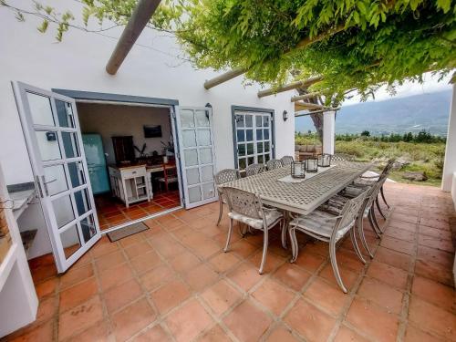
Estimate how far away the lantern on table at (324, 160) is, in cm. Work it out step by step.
Opposite edges: (324, 153), (324, 167)
True span ≈ 25.0 cm
Span in pixels = 167 - 153 = 14 px
Focal length ≈ 190 px
Depth = focal length * true span / span in pixels = 190 * 25.0 / 14 = 339.3 cm
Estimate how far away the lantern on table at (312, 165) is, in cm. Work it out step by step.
Opposite edges: (311, 158), (311, 172)
True span ≈ 22.5 cm
Span in pixels = 172 - 158 = 14 px
Depth = focal length * true span / span in pixels = 190 * 22.5 / 14 = 305.4 cm
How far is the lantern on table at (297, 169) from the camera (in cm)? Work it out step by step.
Opposite edges: (298, 161), (298, 178)
True span ≈ 24.5 cm
Span in pixels = 178 - 161 = 17 px
Depth = focal length * true span / span in pixels = 190 * 24.5 / 17 = 273.8 cm
